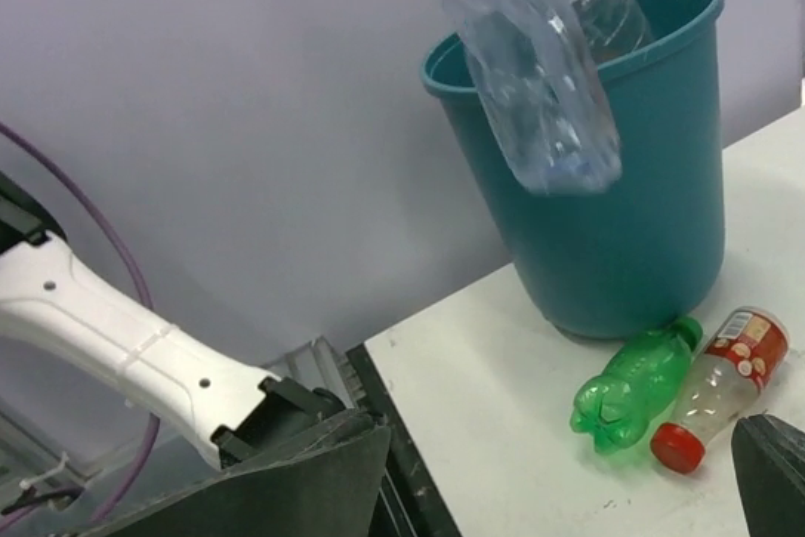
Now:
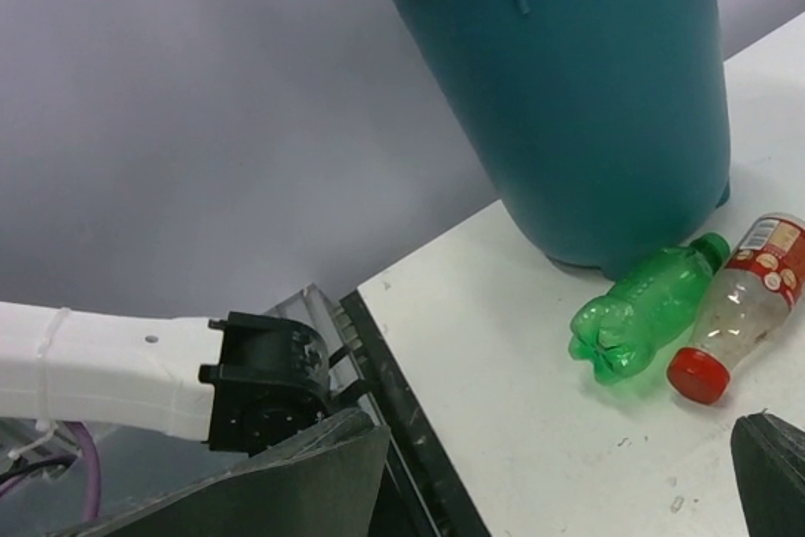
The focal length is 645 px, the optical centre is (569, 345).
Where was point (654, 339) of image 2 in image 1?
[646, 415]
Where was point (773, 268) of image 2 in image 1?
[745, 356]
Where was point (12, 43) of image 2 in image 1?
[83, 115]
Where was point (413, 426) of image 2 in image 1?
[414, 478]
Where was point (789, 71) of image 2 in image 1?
[768, 171]
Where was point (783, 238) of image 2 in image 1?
[756, 330]
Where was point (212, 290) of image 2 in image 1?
[228, 337]
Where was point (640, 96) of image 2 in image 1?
[638, 203]
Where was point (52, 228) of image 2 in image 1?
hidden
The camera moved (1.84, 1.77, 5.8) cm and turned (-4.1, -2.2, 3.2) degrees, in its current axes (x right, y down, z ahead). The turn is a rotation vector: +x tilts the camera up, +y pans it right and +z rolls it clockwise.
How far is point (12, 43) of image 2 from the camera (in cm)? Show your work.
Same point in image 1: (83, 115)
Lens distortion: too large to triangulate
Estimated depth ~ 47.7 cm
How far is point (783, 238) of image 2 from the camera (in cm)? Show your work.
Same point in image 1: (756, 330)
Lens distortion: small
With the camera's turn undone = (756, 330) rotated by (4.1, 2.2, -3.2) degrees = (782, 272)
Shift in y = 272 - 238 = 34 px
Pixels from centre = 272 - 345 = -73 px
Depth = (focal length * move down - pixels from centre * move ahead) / shift = (645 * 1.77 - (-73) * 5.8) / 34 = (1141.65 - (-423.4)) / 34 = 1565.05 / 34 = 46.0 cm
